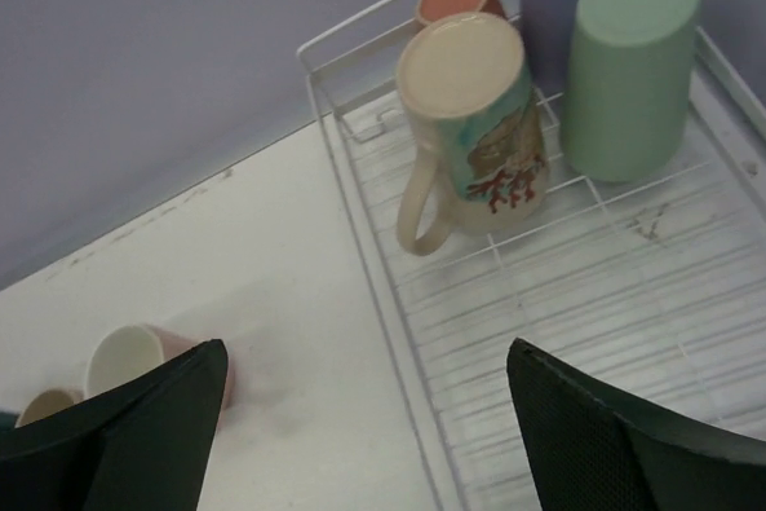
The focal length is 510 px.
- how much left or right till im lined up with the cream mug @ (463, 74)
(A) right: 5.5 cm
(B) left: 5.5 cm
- (A)
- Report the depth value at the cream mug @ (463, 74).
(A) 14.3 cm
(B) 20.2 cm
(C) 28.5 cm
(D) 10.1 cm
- (C)
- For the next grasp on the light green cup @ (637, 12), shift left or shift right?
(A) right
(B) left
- (A)
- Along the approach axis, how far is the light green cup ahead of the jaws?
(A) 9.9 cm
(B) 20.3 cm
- (B)
